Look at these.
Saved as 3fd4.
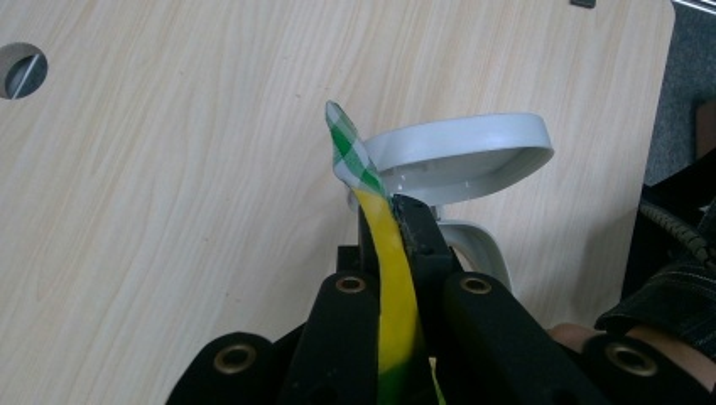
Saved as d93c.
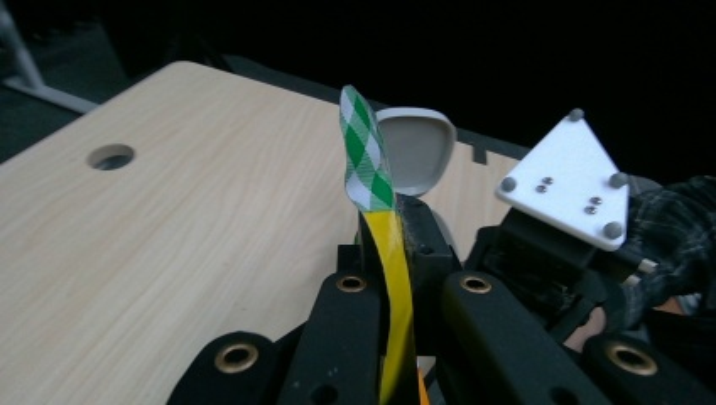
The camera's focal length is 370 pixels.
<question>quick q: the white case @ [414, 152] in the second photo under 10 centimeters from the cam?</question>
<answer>no</answer>
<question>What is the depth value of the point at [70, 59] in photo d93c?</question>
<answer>approx. 171.2 centimeters</answer>
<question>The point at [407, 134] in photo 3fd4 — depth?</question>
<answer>approx. 11.2 centimeters</answer>
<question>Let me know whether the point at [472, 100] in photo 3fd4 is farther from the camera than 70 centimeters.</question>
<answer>no</answer>
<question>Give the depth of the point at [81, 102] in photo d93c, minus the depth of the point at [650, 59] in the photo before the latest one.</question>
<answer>116.6 centimeters</answer>
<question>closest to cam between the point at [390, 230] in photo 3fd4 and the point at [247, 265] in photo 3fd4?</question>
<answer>the point at [390, 230] in photo 3fd4</answer>
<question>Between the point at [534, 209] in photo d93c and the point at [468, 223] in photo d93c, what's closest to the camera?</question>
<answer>the point at [534, 209] in photo d93c</answer>
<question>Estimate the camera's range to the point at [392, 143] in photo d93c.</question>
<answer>approx. 27.5 centimeters</answer>
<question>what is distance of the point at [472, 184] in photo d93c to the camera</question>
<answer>approx. 49.7 centimeters</answer>
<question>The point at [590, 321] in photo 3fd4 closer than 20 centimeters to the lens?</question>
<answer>no</answer>
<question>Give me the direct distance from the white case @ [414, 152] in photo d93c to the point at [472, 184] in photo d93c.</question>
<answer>approx. 23.9 centimeters</answer>
